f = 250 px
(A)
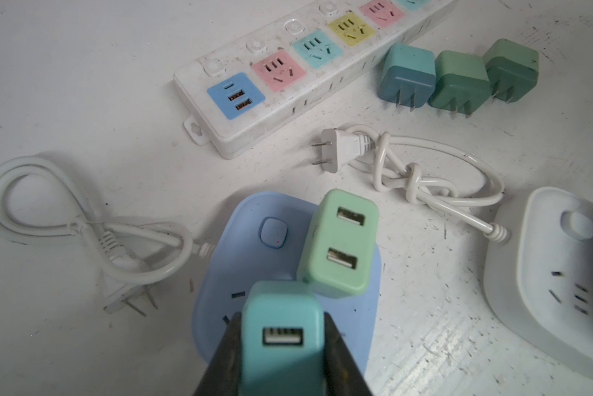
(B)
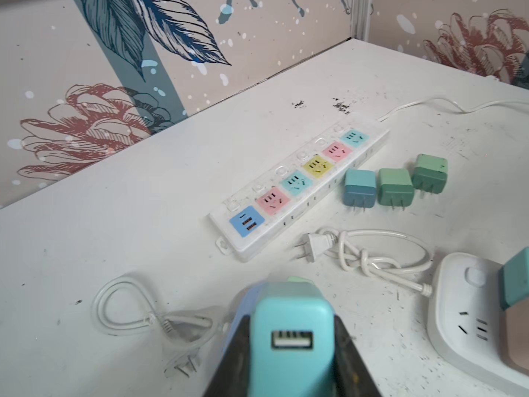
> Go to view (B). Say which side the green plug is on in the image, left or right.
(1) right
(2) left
(1)
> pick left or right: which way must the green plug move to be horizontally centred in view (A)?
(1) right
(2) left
(2)
